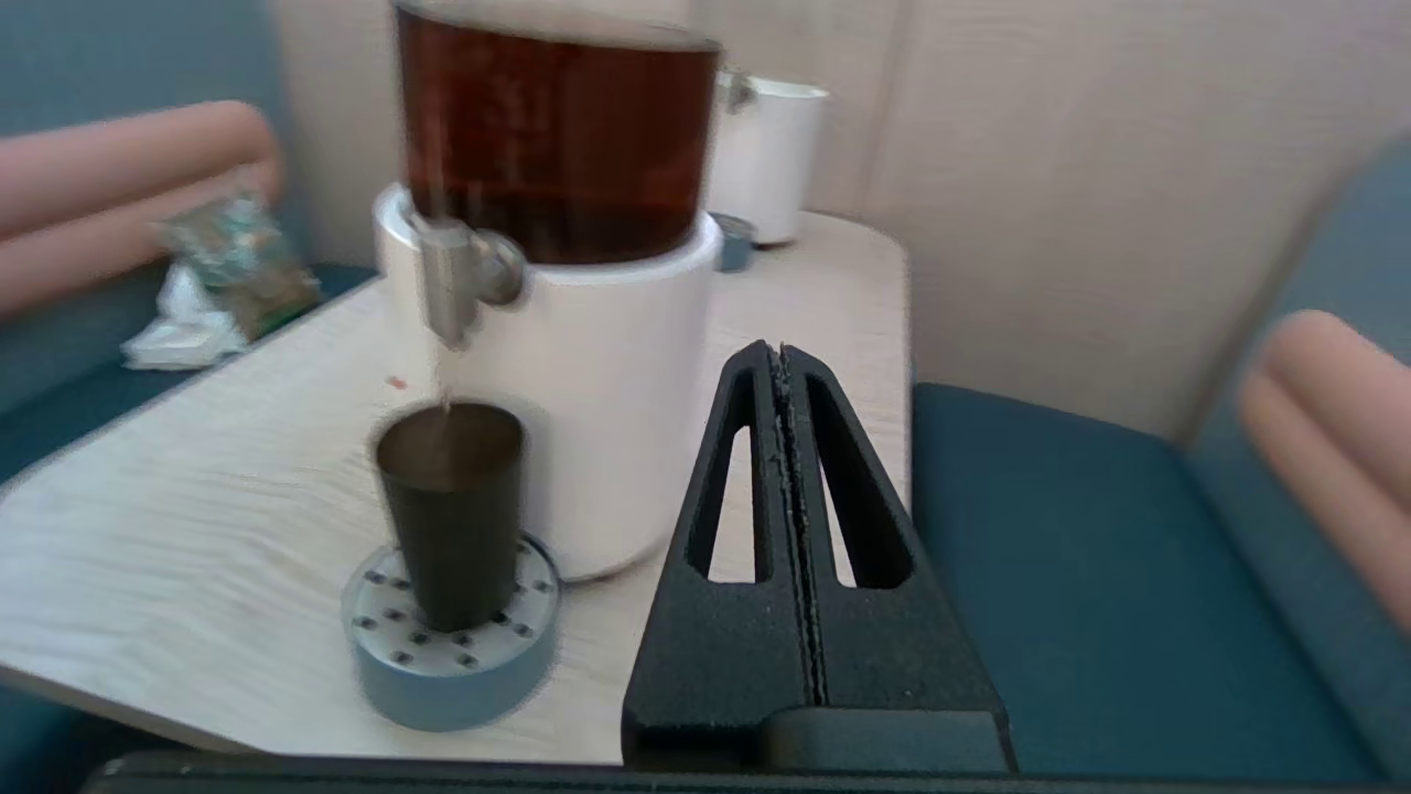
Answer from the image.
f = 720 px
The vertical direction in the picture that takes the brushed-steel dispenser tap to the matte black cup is down.
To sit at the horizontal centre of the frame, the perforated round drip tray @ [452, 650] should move right.
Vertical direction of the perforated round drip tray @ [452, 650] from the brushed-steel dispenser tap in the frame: down
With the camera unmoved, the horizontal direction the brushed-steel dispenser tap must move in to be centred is right.
